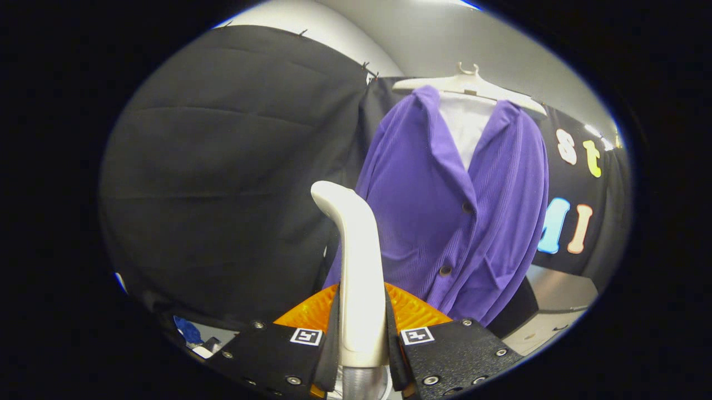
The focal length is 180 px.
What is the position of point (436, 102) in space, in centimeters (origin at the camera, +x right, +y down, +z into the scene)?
(14.3, -23.2, 27.5)

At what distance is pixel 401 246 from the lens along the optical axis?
31.0 centimetres

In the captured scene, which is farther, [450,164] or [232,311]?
[232,311]

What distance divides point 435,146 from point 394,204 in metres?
0.135

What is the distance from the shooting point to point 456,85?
0.897 ft

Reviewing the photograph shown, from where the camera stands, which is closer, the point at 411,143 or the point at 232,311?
the point at 411,143

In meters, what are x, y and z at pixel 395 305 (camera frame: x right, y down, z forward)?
(0.021, 0.070, 0.096)

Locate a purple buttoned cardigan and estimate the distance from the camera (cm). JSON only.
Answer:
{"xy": [445, 211], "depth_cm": 27.1}

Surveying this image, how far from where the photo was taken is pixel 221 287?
22.78 inches

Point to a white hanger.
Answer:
[470, 86]

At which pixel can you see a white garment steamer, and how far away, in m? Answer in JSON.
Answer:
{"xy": [359, 261], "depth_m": 0.121}

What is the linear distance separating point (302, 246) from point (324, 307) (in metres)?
0.821

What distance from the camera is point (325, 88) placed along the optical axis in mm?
772

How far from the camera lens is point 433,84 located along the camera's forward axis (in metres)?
0.304

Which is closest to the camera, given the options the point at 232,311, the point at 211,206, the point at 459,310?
the point at 459,310

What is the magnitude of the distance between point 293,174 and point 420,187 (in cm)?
62.8

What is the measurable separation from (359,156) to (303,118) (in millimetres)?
373

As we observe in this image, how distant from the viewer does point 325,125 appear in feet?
2.746

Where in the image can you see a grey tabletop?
(558, 290)

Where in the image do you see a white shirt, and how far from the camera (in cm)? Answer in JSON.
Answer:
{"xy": [464, 128], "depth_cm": 26.8}

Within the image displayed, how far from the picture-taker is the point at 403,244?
310mm

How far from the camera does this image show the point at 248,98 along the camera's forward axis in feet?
1.589
